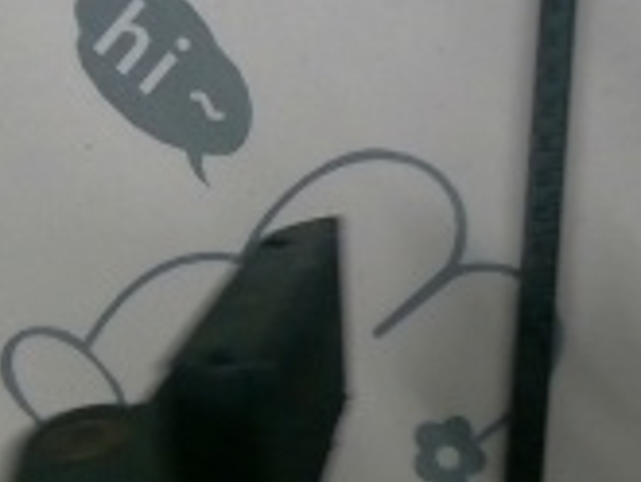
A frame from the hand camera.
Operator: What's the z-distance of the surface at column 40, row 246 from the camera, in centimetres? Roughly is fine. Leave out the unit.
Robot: 14
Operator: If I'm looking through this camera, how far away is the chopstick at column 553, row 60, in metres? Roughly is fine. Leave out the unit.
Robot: 0.12
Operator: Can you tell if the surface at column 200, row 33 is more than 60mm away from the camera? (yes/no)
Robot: Yes.
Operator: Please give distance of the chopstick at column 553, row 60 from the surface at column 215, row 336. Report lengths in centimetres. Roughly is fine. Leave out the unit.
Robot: 7
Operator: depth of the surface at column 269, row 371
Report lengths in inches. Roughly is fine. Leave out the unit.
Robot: 3
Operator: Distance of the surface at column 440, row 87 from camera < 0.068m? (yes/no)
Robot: No.
